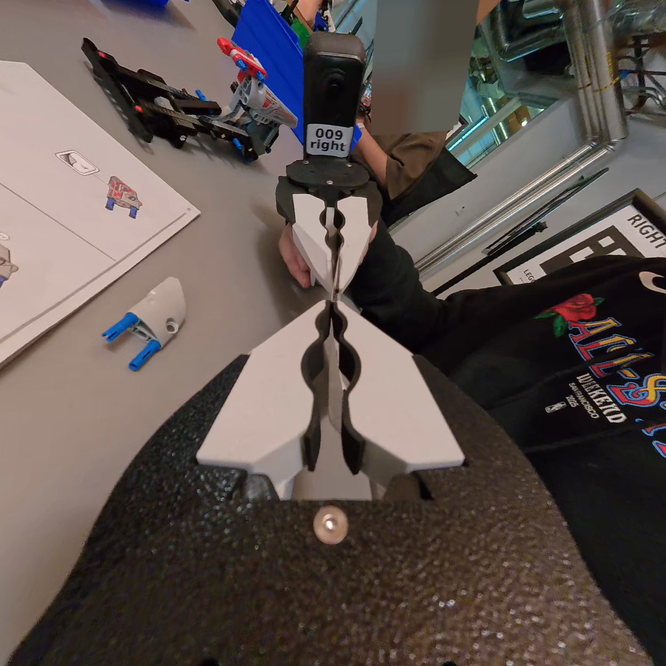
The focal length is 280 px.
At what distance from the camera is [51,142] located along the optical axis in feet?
0.553

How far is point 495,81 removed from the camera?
4.092m

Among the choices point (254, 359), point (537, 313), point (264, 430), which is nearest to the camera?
point (264, 430)

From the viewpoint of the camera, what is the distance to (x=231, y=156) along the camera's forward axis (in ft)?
1.092

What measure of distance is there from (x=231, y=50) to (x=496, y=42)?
208.82 inches

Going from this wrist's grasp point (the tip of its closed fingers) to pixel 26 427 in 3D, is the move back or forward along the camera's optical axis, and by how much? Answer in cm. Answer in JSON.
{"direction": "back", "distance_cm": 4.7}

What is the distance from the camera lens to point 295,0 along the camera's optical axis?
1.779m

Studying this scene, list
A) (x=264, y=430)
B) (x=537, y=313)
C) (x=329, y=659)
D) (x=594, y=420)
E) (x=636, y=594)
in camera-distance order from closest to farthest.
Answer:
(x=329, y=659) → (x=264, y=430) → (x=636, y=594) → (x=594, y=420) → (x=537, y=313)

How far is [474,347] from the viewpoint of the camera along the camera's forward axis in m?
0.335

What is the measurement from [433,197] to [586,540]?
49.01 inches

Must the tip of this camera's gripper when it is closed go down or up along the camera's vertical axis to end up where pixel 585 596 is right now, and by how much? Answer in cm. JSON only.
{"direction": "down", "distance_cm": 5.7}

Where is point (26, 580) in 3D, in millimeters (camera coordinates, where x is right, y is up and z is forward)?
(-98, -79, 89)

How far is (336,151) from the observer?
0.261 metres

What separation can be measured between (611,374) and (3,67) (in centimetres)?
48.8

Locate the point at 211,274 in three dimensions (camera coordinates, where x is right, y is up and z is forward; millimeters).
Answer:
(-94, 45, 215)

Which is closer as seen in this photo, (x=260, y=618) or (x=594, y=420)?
(x=260, y=618)

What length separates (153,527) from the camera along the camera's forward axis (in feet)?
0.173

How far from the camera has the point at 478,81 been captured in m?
4.317

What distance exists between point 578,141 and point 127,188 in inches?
179.65

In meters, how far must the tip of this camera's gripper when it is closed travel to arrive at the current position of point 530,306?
0.291

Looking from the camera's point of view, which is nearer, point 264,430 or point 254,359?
point 264,430

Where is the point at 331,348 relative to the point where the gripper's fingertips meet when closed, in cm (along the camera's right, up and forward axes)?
(-0.2, -3.1, 13.7)

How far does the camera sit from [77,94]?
0.666 ft

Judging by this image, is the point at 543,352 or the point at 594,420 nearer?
the point at 594,420

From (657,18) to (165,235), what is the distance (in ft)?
12.455

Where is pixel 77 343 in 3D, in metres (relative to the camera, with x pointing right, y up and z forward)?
(-0.119, -0.005, 0.130)
